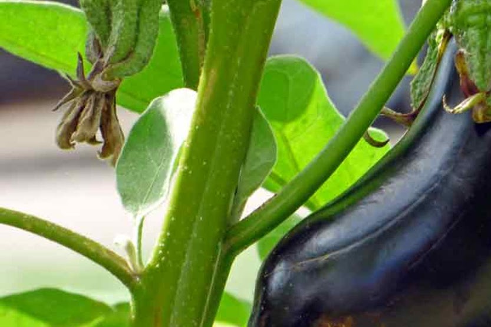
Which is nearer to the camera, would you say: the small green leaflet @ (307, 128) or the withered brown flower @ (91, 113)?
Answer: the withered brown flower
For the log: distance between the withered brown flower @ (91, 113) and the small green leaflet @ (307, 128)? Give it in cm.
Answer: about 12.6 cm
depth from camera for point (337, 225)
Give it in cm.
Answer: about 61.5 cm
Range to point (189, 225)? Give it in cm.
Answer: about 61.7 cm
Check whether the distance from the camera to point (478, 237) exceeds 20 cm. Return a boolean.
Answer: true
